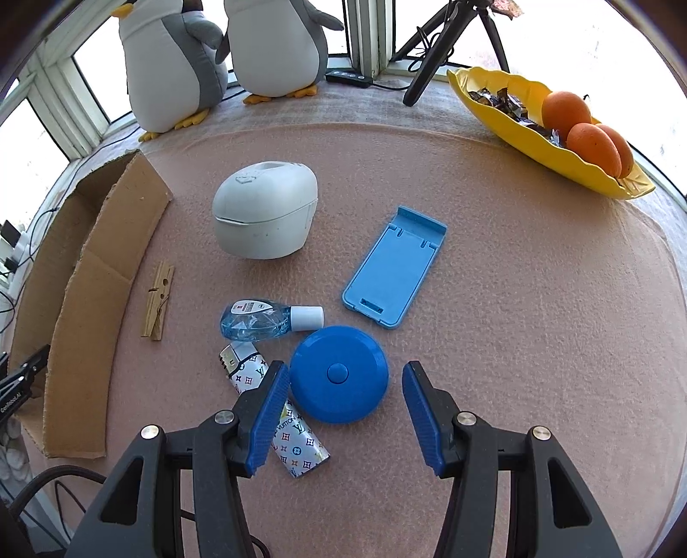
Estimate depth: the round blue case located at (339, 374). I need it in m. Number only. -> 0.125
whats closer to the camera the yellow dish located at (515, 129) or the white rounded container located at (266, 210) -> white rounded container
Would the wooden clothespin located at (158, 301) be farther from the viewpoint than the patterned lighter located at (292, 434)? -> Yes
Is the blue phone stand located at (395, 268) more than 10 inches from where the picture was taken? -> No
